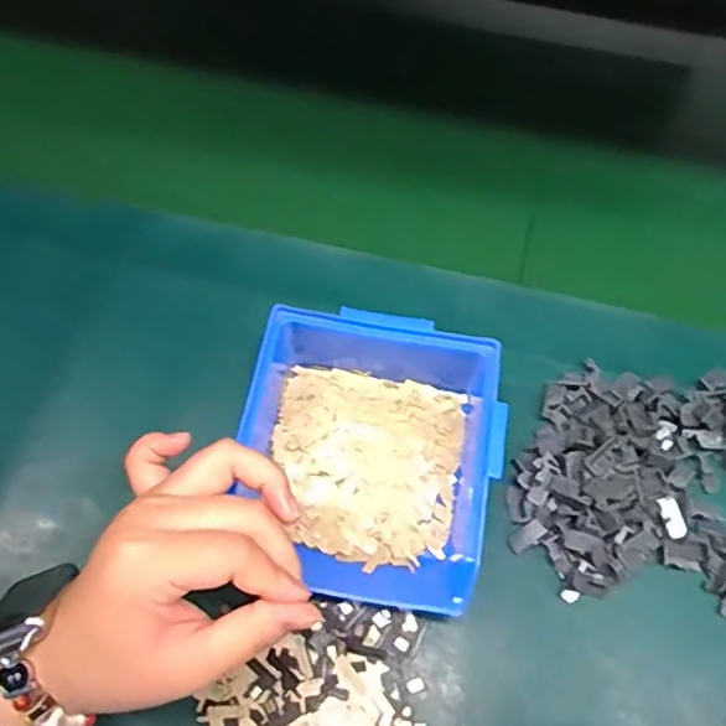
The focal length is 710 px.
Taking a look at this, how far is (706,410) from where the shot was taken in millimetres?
406

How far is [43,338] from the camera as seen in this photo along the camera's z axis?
0.469m

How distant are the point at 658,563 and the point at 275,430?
0.711ft

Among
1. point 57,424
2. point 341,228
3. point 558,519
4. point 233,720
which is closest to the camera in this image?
point 233,720

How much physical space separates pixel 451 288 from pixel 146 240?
20.6 centimetres

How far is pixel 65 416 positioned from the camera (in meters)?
0.453

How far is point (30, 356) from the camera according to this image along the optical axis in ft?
1.527

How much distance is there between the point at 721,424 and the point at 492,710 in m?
0.203

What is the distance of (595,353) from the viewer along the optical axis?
0.432 meters

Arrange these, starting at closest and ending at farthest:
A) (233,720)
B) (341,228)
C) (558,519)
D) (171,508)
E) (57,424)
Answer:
(171,508) → (233,720) → (558,519) → (57,424) → (341,228)

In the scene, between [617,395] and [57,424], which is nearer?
[617,395]

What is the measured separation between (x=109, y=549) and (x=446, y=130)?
1.265 ft

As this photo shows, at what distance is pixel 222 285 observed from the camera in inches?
18.62

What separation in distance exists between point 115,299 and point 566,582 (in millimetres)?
328

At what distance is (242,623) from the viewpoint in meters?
0.279

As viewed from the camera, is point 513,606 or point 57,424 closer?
point 513,606

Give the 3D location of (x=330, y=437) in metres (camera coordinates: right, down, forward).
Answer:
(-0.018, 0.042, 0.398)

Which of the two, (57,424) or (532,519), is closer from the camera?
(532,519)

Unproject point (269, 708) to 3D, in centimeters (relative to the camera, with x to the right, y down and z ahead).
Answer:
(-4.6, 16.8, 34.7)

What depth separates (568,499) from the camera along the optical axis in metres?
0.381

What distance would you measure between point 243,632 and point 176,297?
25.5 cm

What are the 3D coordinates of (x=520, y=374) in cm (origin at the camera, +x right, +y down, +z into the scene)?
(9.4, 0.7, 42.3)

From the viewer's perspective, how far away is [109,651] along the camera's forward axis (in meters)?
0.266
